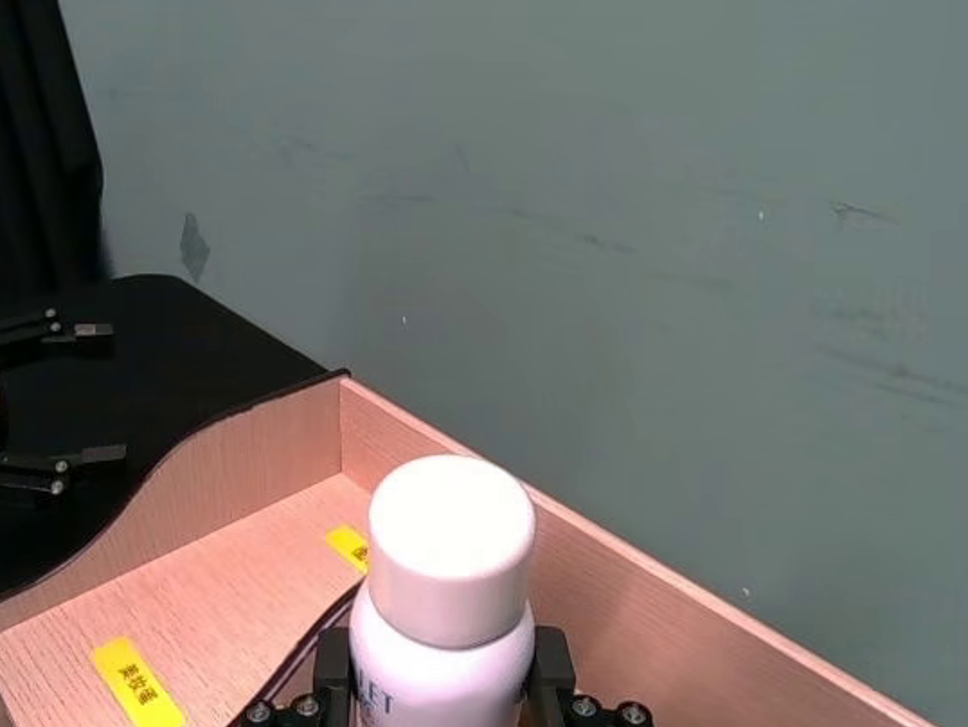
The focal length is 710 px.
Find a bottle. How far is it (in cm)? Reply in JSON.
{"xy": [441, 628], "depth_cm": 13.4}
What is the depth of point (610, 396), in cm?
41.7
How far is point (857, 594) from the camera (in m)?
0.346
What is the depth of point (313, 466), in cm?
34.4
